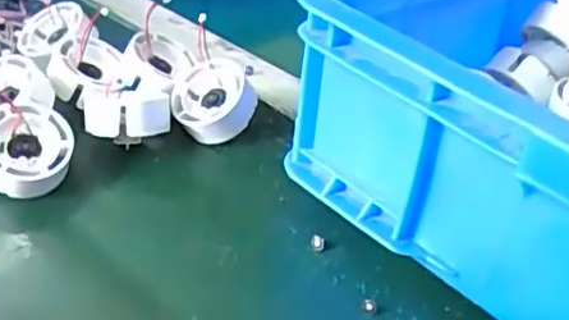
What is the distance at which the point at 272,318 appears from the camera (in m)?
0.380

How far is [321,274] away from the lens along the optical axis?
16.11 inches

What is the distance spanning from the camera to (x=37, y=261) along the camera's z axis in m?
0.409

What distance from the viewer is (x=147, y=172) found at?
47.2 cm

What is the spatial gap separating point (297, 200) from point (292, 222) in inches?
0.54

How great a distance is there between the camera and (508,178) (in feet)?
1.041

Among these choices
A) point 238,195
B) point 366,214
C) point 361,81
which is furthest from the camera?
point 238,195

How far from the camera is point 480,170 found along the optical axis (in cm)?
32.8

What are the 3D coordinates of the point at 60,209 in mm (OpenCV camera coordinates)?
(-136, 30, 435)

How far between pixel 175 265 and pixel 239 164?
9.8 cm

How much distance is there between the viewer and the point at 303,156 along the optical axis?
0.429 meters

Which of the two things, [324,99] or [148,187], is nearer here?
[324,99]

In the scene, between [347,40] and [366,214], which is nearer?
[347,40]

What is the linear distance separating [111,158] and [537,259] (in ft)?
0.917

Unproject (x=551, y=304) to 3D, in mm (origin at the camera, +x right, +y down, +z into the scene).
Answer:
(127, 68, 337)

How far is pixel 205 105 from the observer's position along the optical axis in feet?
1.599

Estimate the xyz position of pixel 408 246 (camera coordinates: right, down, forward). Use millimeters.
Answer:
(67, 46, 382)

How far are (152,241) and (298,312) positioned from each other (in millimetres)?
99

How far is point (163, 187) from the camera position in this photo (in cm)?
46.0

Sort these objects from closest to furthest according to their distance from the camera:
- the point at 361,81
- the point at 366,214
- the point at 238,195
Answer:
the point at 361,81 → the point at 366,214 → the point at 238,195

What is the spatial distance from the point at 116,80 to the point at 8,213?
0.121 meters

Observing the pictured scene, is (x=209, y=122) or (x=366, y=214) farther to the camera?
(x=209, y=122)

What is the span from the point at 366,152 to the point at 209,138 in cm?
13.0
